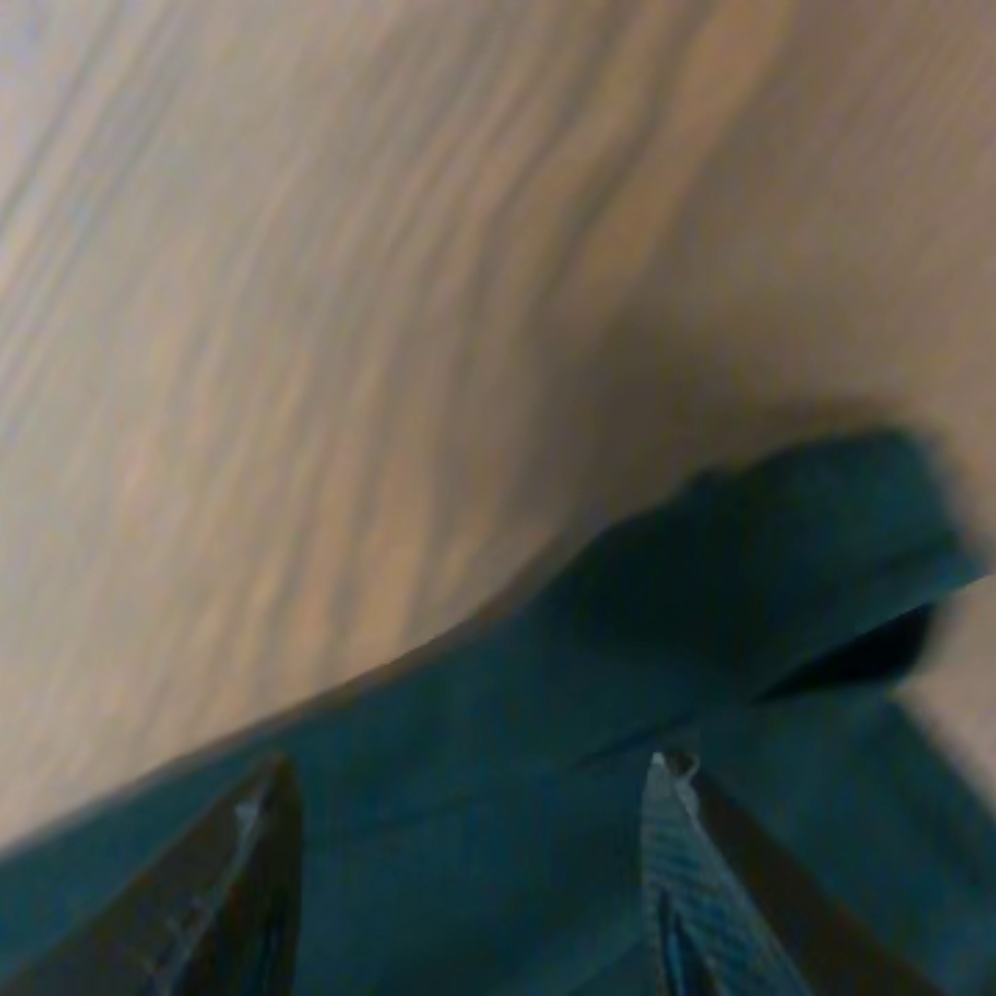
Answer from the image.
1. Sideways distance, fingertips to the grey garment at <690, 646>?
Right: 0.046m.
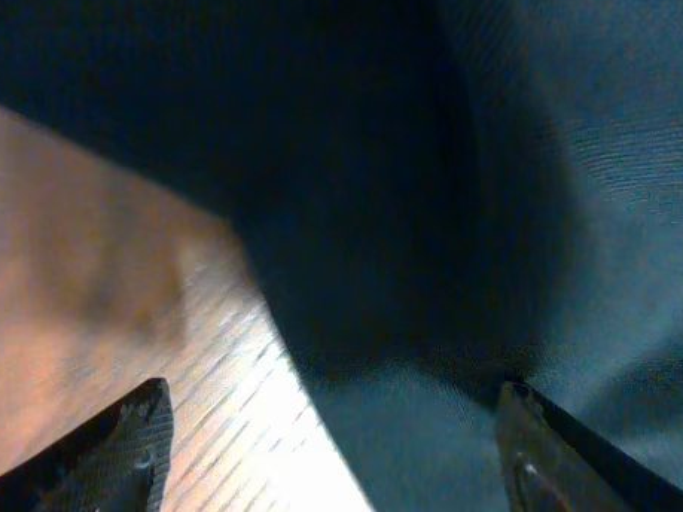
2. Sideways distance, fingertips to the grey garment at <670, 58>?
Right: 0.063m.
